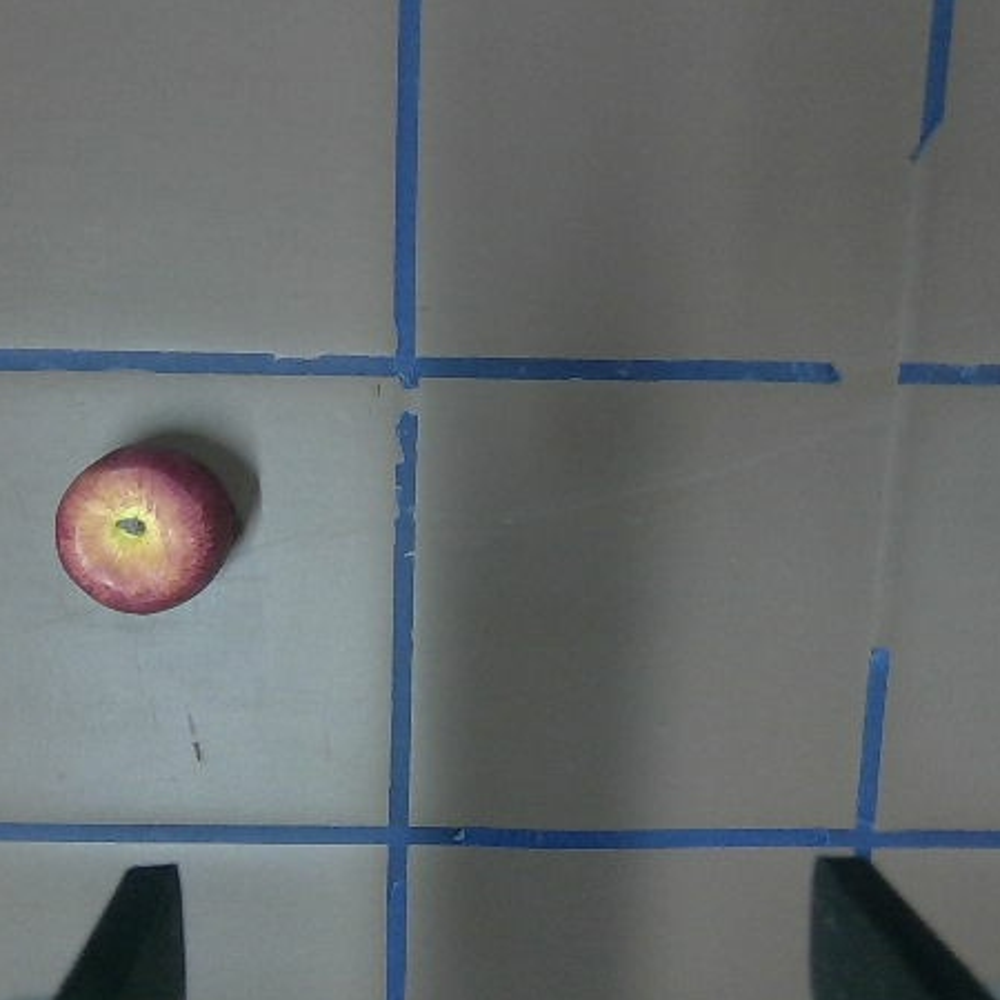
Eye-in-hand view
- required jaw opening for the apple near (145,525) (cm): 7.5
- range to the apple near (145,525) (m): 0.440
